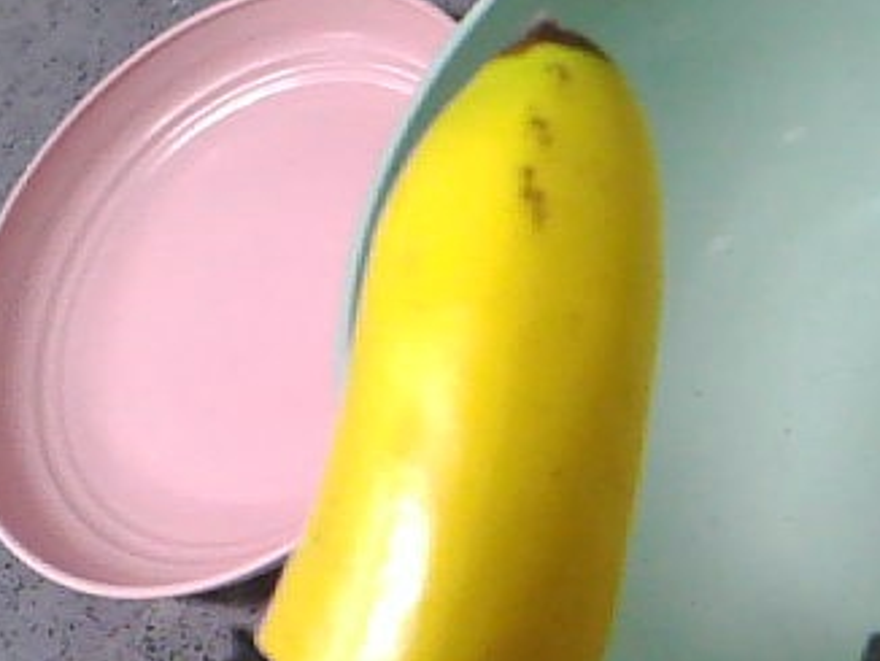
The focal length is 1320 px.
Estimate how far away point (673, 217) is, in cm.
31.5
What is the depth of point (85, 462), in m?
0.41
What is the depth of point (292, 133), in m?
0.43
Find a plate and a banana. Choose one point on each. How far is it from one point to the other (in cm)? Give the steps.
Plate: at (147, 365), depth: about 42.2 cm
Banana: at (441, 611), depth: about 16.2 cm
Difference in the image plane: about 12.0 cm
Depth difference = 42.2 - 16.2 = 26.0 cm
Total distance = sqrt(difference in the image plane^2 + depth difference^2) = sqrt(12.0^2 + 26.0^2) = 28.6 cm
